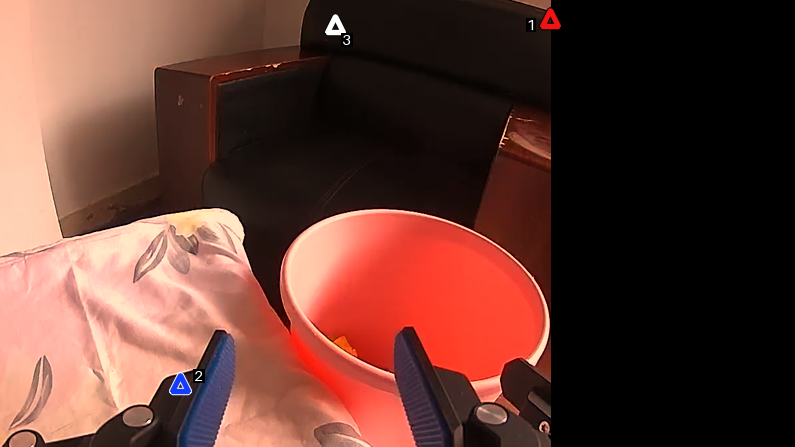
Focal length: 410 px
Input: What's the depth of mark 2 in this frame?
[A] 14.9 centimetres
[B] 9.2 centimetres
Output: B
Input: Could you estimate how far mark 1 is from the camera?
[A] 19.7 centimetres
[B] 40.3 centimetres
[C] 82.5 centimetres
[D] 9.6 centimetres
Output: C
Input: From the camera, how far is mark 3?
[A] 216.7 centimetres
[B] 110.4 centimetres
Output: B
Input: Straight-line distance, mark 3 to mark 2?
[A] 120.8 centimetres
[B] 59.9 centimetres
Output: A
